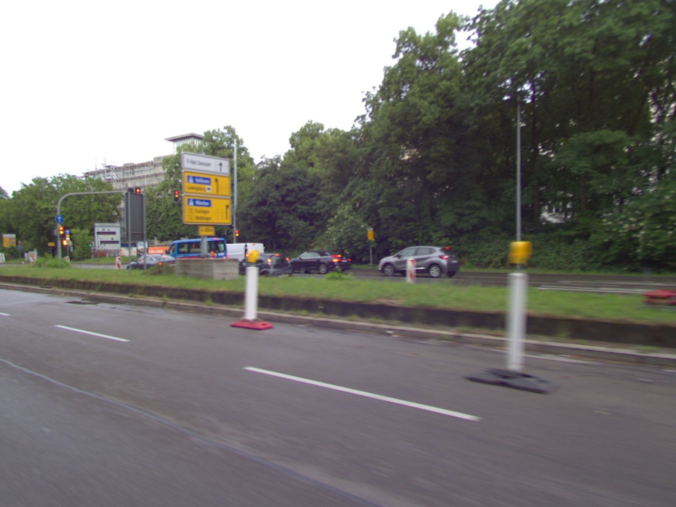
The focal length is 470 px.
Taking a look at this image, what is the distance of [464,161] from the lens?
30480 mm

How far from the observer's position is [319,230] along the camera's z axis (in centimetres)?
4225

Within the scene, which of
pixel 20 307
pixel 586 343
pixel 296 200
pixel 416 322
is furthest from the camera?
pixel 296 200

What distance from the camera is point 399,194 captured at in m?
34.2

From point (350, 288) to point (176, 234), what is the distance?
5554 centimetres

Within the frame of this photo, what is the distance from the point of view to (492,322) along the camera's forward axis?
27.8 ft

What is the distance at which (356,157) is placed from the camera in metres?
37.2

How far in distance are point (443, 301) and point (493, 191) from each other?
96.0 ft

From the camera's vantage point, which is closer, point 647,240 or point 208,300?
point 208,300

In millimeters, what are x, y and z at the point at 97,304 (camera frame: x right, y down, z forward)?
(-8409, 1719, 15618)

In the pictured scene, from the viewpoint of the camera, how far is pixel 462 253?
31.4m

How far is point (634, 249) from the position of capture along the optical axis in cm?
2393

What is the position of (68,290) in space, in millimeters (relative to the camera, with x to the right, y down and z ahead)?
(-11217, 1521, 18439)

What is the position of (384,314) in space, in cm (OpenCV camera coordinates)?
(93, 121, 976)

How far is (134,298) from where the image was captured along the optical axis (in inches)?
582

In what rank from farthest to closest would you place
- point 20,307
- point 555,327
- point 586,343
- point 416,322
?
1. point 20,307
2. point 416,322
3. point 555,327
4. point 586,343

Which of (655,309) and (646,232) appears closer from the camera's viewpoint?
(655,309)

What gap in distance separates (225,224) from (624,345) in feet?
43.5

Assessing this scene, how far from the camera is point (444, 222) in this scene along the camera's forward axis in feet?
104

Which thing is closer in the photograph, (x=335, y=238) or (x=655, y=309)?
(x=655, y=309)

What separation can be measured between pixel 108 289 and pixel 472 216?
76.5 feet

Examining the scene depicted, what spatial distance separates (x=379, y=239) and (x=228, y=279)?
20392 mm

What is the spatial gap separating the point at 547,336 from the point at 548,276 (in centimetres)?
1916
